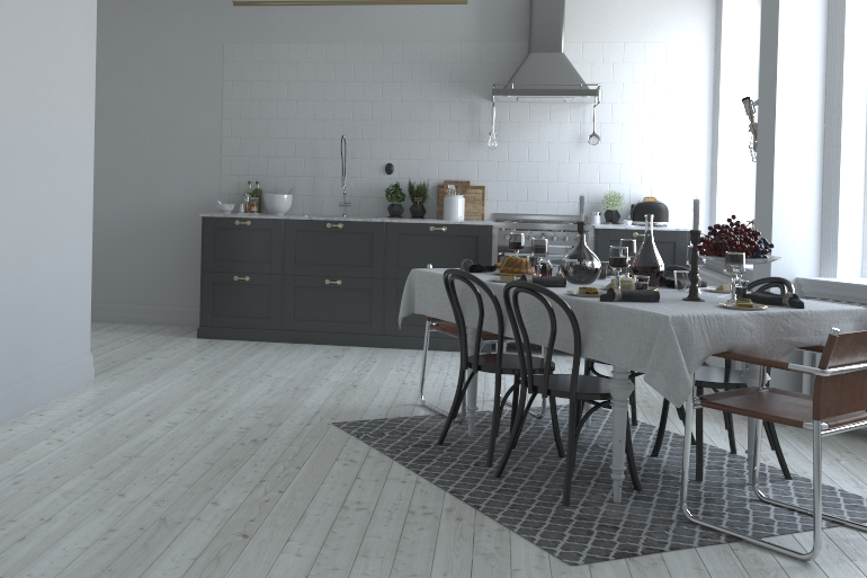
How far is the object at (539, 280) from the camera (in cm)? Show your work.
Edge pixels: (518, 279), (566, 278)
Actual size ≈ 22.3 cm
Size in the image = √((566 − 518)² + (279 − 278)²) = 48 px
Focal length ≈ 1000 px
Distance = focal length × actual size ÷ size in the image = 1000 × 22.3 ÷ 48 = 464.6 cm
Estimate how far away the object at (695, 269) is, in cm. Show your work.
Edge pixels: (696, 246), (693, 298)
Actual size ≈ 23.9 cm
Size in the image = √((696 − 693)² + (298 − 246)²) = 52 px
Distance = focal length × actual size ÷ size in the image = 1000 × 23.9 ÷ 52 = 459.6 cm
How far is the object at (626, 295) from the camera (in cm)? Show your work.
Edge pixels: (600, 294), (660, 295)
Actual size ≈ 24.9 cm
Size in the image = √((660 − 600)² + (295 − 294)²) = 60 px
Distance = focal length × actual size ÷ size in the image = 1000 × 24.9 ÷ 60 = 415.0 cm
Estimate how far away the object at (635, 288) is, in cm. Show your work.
Edge pixels: (603, 288), (658, 289)
Actual size ≈ 25.3 cm
Size in the image = √((658 − 603)² + (289 − 288)²) = 55 px
Distance = focal length × actual size ÷ size in the image = 1000 × 25.3 ÷ 55 = 460.0 cm
